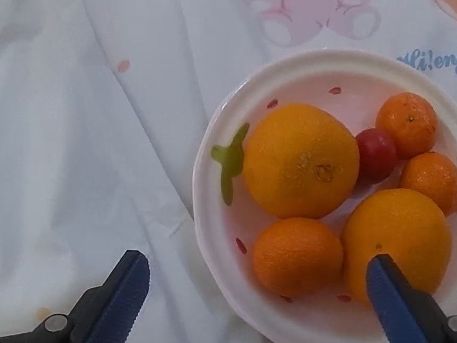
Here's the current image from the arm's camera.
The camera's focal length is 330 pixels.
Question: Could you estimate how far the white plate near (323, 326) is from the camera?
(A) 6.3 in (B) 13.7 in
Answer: A

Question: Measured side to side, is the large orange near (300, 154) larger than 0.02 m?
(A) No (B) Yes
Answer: B

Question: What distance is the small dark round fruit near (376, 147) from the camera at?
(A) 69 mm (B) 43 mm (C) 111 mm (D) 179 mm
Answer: D

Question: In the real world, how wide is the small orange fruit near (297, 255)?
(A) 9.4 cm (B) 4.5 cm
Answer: B

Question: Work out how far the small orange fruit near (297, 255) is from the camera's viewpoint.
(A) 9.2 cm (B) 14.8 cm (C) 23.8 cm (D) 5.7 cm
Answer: B

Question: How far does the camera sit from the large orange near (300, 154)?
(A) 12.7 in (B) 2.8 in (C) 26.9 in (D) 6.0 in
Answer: D

